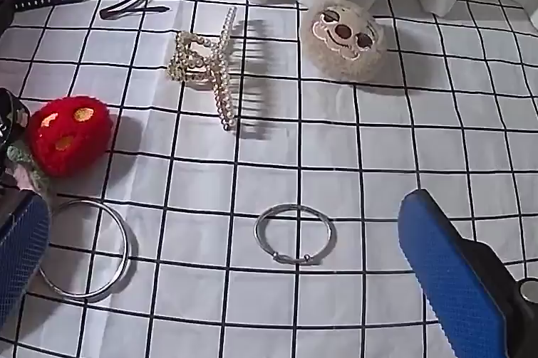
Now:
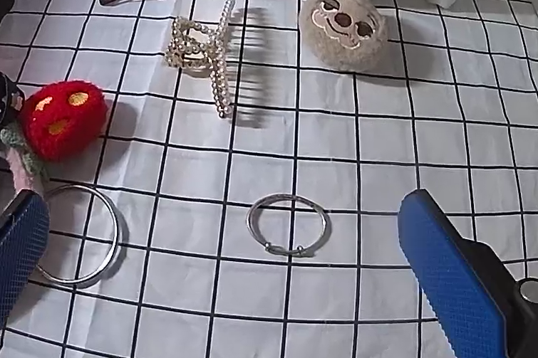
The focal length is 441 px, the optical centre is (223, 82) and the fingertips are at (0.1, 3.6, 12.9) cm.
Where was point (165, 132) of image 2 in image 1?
[170, 145]
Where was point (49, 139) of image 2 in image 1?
[56, 155]
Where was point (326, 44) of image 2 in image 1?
[327, 56]
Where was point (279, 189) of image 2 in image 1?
[284, 199]
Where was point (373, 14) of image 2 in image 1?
[371, 25]
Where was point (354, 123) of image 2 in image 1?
[355, 132]
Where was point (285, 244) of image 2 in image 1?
[292, 253]
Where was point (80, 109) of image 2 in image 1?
[86, 125]
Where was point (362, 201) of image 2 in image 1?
[365, 208]
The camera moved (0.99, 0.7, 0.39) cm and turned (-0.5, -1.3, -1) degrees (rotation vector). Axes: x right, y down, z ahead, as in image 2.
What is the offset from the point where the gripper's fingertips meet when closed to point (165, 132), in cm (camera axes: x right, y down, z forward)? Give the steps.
Same point in image 1: (170, 145)
Lens distortion: small
With the camera's turn undone = (170, 145) rotated by (0.5, 1.3, 1) degrees = (179, 140)
Parallax in x = 179 - 165 = 14 px
Pixels from centre = 179 - 223 = -44 px
Depth = (focal length * move right - pixels from centre * move ahead) / parallax = (441 * 0.99 - (-44) * 0.39) / 14 = (436.59 - (-17.16)) / 14 = 453.75 / 14 = 32.4 cm
Right of the camera = (x - centre x) * depth / focal length = (165 - 223) * 32.4 / 441 = -4.3 cm
Down from the camera = (y - centre y) * depth / focal length = (132 - 82) * 32.4 / 441 = 3.7 cm
From the fingertips = (right, down, depth) - fingertips = (-4.3, 3.7, 32.4) - (0.1, 3.6, 12.9) = (-4.4, 0.1, 19.5) cm
If I closed now, would that point be between the fingertips? no
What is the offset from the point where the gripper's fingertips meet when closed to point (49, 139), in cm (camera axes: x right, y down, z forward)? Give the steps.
Same point in image 1: (56, 155)
Lens distortion: noticeable, but triangulation still works here
With the camera's turn undone = (56, 155) rotated by (0.5, 1.3, 1) degrees = (66, 148)
Parallax in x = 66 - 49 = 17 px
Pixels from centre = 66 - 223 = -157 px
Depth = (focal length * move right - pixels from centre * move ahead) / parallax = (441 * 0.99 - (-157) * 0.39) / 17 = (436.59 - (-61.23)) / 17 = 497.82 / 17 = 29.3 cm
Right of the camera ~ -12.4 cm
Down from the camera ~ 4.0 cm
From the fingertips = (right, down, depth) - fingertips = (-12.4, 4.0, 29.3) - (0.1, 3.6, 12.9) = (-12.5, 0.4, 16.4) cm
If I closed now, would that point be between the fingertips? no
